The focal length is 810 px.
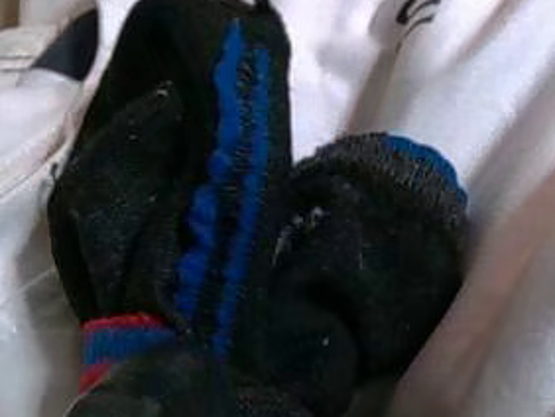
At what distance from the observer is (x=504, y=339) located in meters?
0.109

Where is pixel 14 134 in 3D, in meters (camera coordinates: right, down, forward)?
(-0.059, -0.016, 0.189)

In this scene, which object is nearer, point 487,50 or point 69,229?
point 69,229

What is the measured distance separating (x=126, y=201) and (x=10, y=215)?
0.136ft

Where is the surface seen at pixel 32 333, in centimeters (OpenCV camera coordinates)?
(-4.4, 2.3, 14.5)

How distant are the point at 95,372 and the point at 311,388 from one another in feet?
0.102

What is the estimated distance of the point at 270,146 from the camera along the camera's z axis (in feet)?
0.383

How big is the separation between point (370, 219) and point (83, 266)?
4.5cm

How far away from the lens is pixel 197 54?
12.1cm

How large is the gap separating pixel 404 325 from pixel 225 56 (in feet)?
0.159

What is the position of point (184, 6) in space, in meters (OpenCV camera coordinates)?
(-0.014, -0.030, 0.125)

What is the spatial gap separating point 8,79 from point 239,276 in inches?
5.46

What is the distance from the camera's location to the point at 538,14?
0.157 meters

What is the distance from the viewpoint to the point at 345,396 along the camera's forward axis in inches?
4.76

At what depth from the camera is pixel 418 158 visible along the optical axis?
0.441 ft

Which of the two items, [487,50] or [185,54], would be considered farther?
[487,50]

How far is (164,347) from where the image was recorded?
99 mm

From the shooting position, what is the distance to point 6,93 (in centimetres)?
20.1

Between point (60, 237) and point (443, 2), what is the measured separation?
0.313 feet

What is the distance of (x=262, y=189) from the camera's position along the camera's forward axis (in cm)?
11.4
